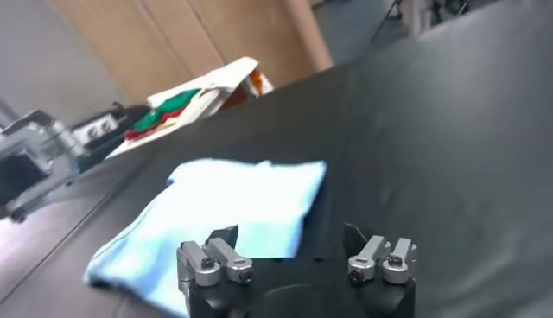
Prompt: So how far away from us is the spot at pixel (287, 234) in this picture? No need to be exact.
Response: I'd estimate 10 inches.

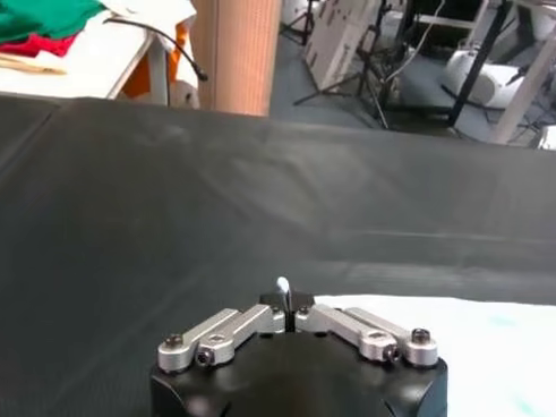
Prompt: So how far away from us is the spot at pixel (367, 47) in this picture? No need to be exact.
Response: I'd estimate 80 inches.

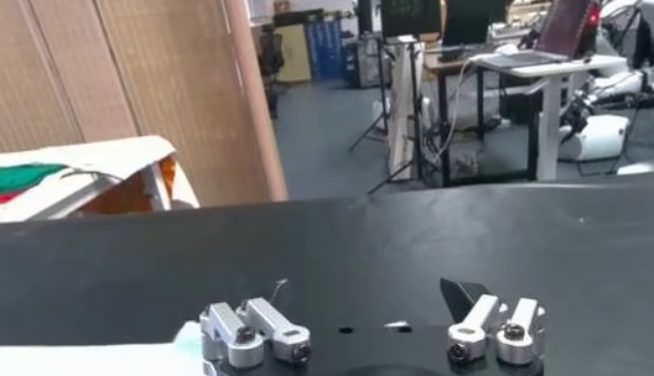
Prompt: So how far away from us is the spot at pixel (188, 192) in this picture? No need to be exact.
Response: I'd estimate 54 inches.

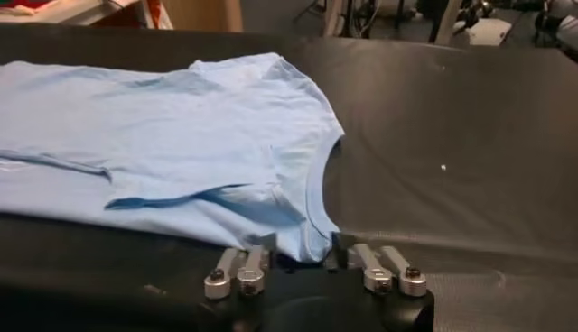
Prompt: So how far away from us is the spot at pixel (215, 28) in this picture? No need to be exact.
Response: I'd estimate 77 inches.

